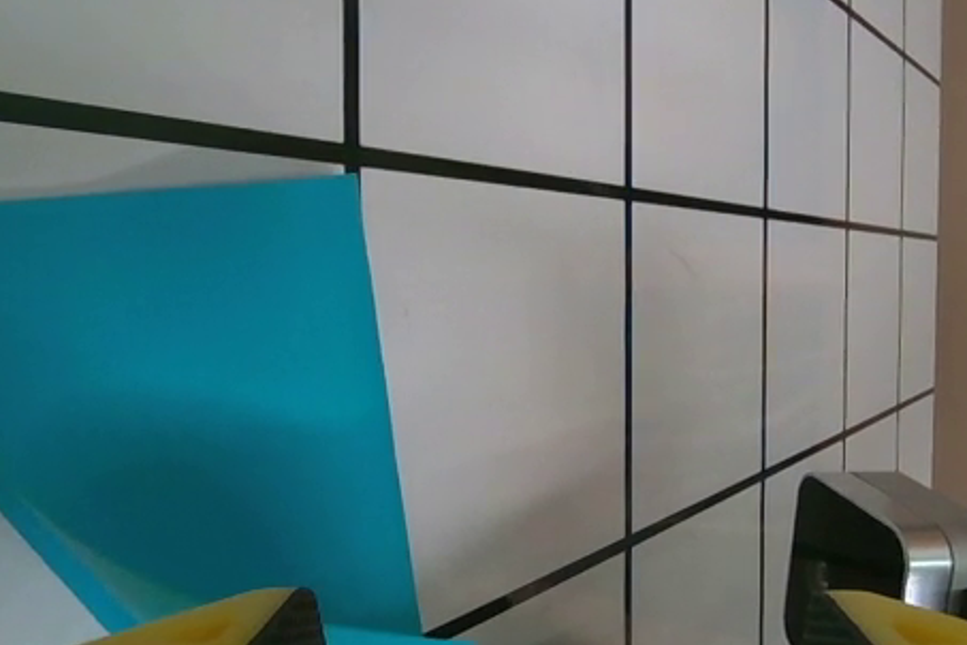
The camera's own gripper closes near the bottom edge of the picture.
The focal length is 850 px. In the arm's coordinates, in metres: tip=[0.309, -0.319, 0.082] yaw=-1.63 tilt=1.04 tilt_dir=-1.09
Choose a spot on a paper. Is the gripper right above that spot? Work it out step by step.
Paper: pixel (152, 383)
Spot straight below the gripper: (193, 532)
Error right in the image ≈ -0.006 m
Error up in the image ≈ 0.025 m
Image right, in the arm's axes = (cos(yaw), sin(yaw)) = (cos(-1.63), sin(-1.63)) = (-0.059, -0.998)
Image up, in the arm's axes = (-sin(yaw), cos(yaw)) = (0.998, -0.059)
Move = error right × image right + error up × image up = -0.006 × (-0.059, -0.998) + 0.025 × (0.998, -0.059) = (0.025, 0.005) m
Goal = tip + move = (0.309, -0.319) + (0.025, 0.005) = (0.334, -0.314) m
Distance to move = √(0.025² + 0.005²) = 0.025 m
Lined up (within 0.02 m)? 0.025 ≥ 0.02, so no
